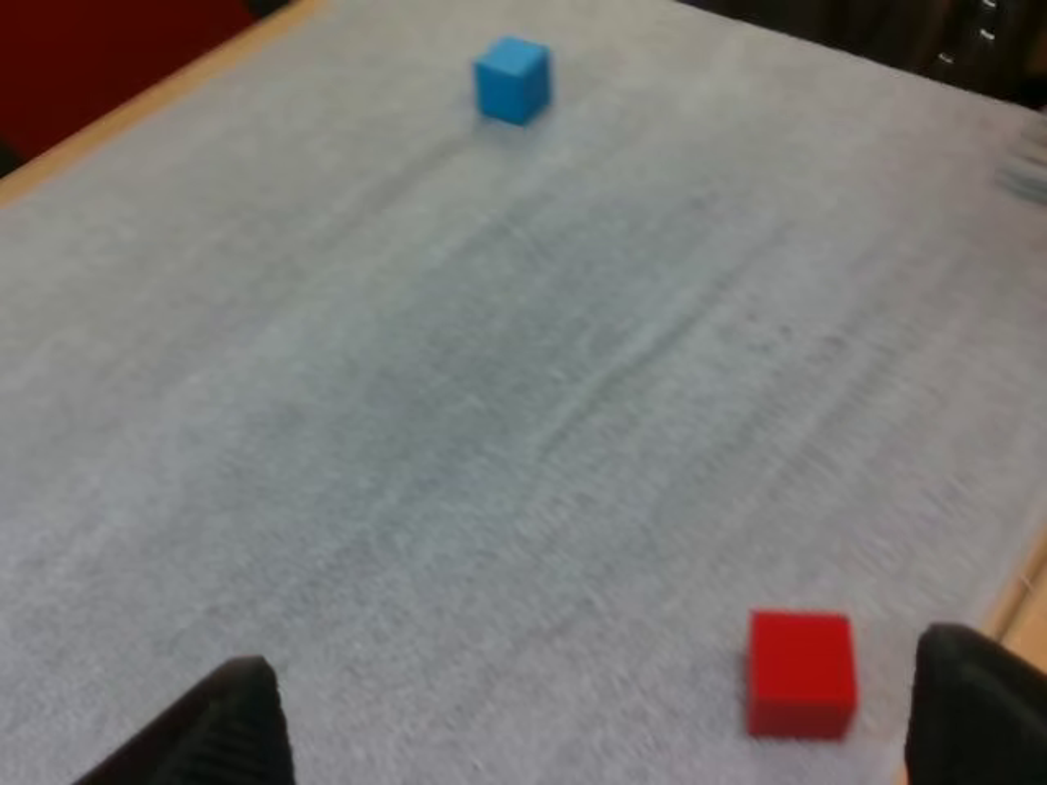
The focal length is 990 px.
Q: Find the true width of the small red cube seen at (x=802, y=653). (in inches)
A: About 1.6 inches
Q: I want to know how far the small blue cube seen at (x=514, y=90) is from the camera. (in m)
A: About 0.691 meters
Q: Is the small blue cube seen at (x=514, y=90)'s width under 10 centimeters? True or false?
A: True
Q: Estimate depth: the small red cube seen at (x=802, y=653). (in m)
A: About 0.398 meters
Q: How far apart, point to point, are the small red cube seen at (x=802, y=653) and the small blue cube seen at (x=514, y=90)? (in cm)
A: About 44.9 centimeters
